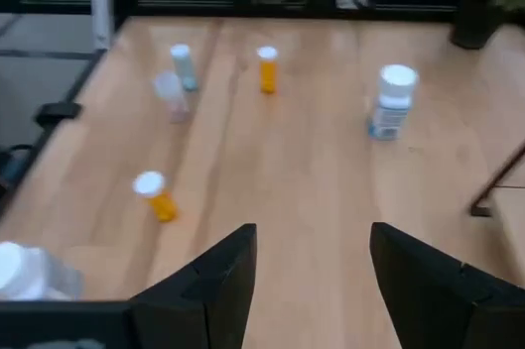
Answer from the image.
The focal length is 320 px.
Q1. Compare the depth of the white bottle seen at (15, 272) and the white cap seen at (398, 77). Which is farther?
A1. the white cap

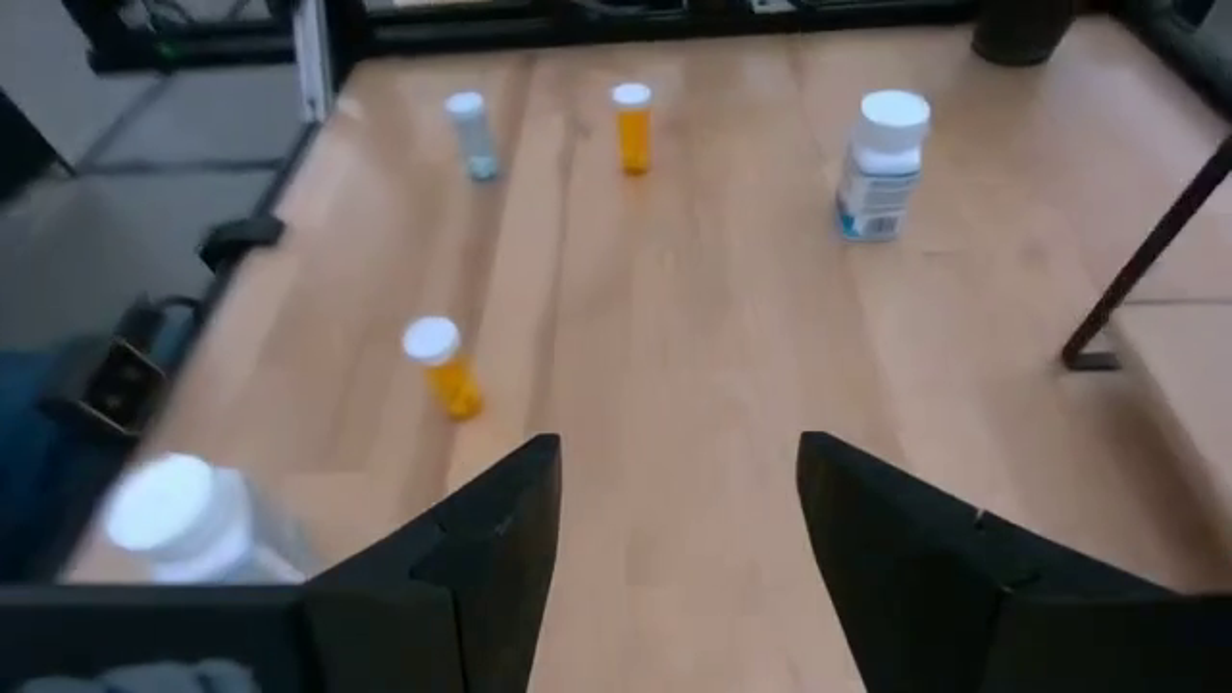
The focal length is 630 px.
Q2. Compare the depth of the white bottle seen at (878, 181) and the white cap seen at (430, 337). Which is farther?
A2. the white bottle

